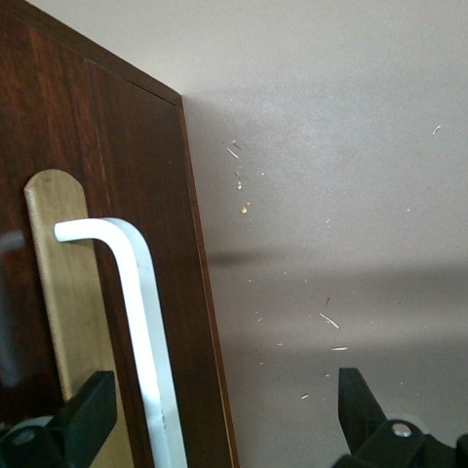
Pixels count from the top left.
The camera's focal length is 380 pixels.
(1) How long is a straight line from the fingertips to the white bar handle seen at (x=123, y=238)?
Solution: 0.077 m
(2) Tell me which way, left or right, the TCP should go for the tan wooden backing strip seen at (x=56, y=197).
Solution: Left
